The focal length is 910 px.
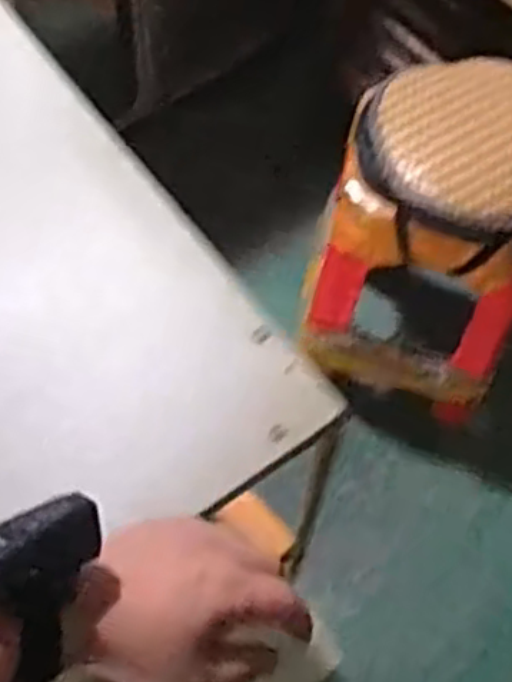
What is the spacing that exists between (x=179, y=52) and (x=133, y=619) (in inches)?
52.57

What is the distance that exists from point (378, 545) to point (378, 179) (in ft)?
2.087

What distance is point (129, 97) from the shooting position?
157.1 centimetres

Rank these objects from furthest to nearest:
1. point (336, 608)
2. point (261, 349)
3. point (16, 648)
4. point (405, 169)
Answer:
point (336, 608), point (405, 169), point (261, 349), point (16, 648)

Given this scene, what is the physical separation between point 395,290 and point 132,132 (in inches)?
23.35

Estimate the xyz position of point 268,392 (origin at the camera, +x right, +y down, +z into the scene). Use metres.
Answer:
(0.008, 0.039, 0.717)

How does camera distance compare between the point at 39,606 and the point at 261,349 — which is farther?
the point at 261,349

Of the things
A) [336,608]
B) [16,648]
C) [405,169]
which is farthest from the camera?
[336,608]

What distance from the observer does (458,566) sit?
1513 mm

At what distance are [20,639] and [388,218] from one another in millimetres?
868

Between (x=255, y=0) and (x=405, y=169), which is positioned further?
(x=255, y=0)

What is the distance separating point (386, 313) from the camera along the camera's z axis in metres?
1.448

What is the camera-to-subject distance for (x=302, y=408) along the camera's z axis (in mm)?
720

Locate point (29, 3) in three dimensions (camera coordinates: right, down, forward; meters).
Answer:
(-0.336, -0.502, 1.292)

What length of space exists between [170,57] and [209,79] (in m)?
0.087

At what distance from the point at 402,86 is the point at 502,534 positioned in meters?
0.722

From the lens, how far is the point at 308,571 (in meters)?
1.524

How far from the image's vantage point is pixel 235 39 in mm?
1635

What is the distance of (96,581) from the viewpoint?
1.551ft

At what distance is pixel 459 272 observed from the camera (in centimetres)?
125.4

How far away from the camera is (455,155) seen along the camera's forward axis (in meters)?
1.211

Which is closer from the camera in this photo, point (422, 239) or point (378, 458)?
point (422, 239)

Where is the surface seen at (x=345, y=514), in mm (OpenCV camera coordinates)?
(142, 278, 1544)
